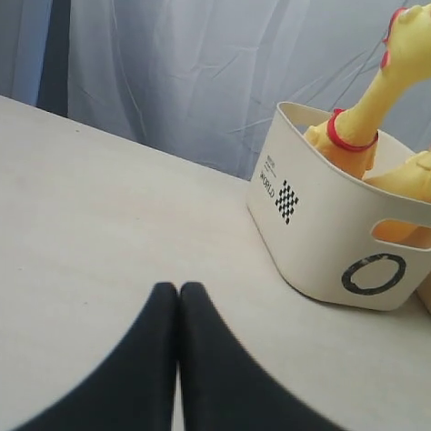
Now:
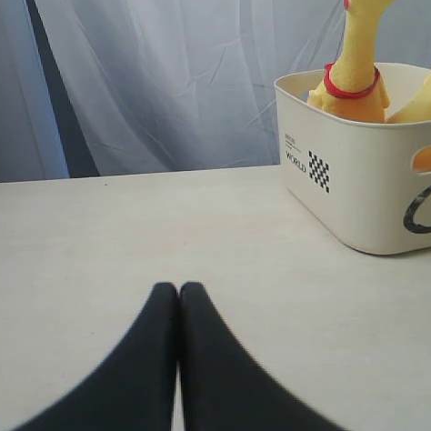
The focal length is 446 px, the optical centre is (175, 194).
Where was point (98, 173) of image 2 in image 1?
[67, 114]
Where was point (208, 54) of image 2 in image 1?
[223, 49]
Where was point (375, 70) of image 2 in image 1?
[376, 133]
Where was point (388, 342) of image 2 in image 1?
[292, 377]
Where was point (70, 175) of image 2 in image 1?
[37, 104]
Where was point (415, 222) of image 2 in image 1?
[352, 280]
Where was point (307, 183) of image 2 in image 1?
[270, 208]
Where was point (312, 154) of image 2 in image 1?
[286, 183]
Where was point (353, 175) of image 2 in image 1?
[317, 218]
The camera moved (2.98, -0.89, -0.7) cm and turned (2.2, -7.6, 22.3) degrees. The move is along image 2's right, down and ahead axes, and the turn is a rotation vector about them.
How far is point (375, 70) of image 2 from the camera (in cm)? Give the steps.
Match in image 1: (376, 133)
Lens distortion: small
Without the rotation = (376, 133) rotated by (-2.2, 7.6, -22.3) degrees = (410, 59)
Parallax in x = 410 - 375 = 35 px
Pixels from centre = 410 - 175 = 235 px
Depth = (focal length * move right - pixels from centre * move ahead) / parallax = (446 * 2.98 - 235 * (-0.7)) / 35 = (1329.08 - (-164.5)) / 35 = 1493.58 / 35 = 42.7 cm
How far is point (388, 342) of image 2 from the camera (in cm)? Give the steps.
Match in image 1: (292, 377)
Lens distortion: small
Without the rotation = (292, 377) rotated by (-2.2, 7.6, -22.3) degrees = (429, 333)
Parallax in x = 429 - 388 = 41 px
Pixels from centre = 429 - 175 = 254 px
Depth = (focal length * move right - pixels from centre * move ahead) / parallax = (446 * 2.98 - 254 * (-0.7)) / 41 = (1329.08 - (-177.8)) / 41 = 1506.88 / 41 = 36.8 cm
